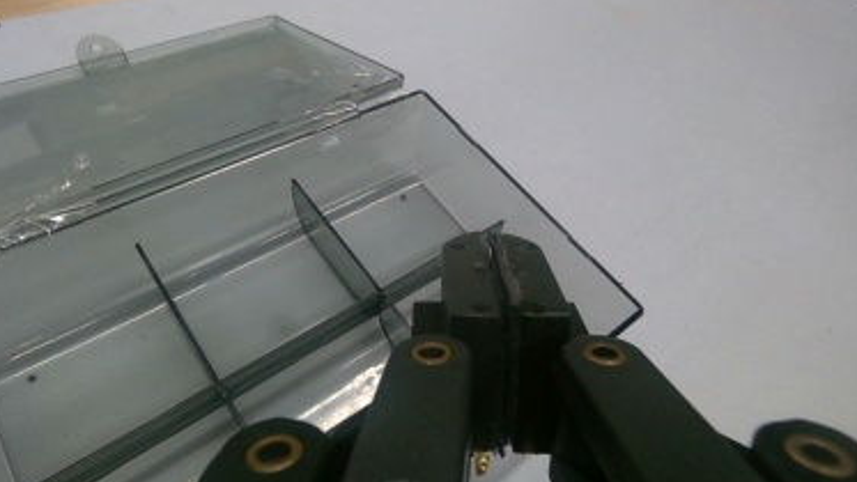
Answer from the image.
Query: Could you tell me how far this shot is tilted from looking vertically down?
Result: 36°
